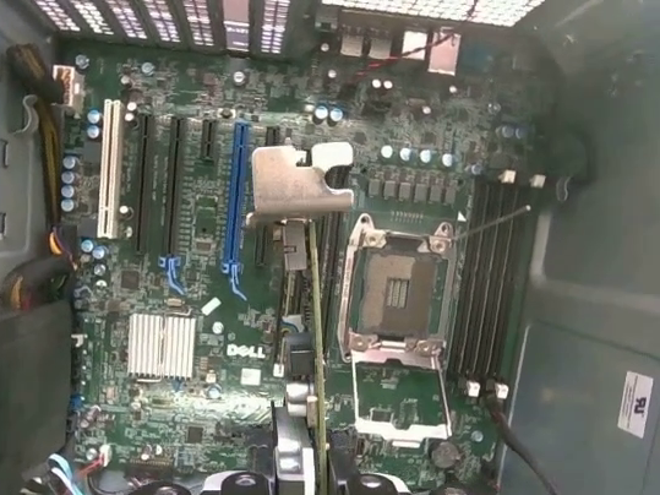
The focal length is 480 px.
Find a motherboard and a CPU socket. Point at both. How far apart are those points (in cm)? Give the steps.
Motherboard: pixel (192, 305), depth ≈ 32.9 cm
CPU socket: pixel (397, 287), depth ≈ 33.1 cm
Gap across the image ≈ 14.0 cm
Depth gap = 33.1 − 32.9 = 0.2 cm
Distance = √(gap across the image² + depth gap²) = √(14.0² + 0.2²) = 14.0 cm
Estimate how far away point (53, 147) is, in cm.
29.8
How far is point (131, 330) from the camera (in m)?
0.325
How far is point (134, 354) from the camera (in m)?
0.326
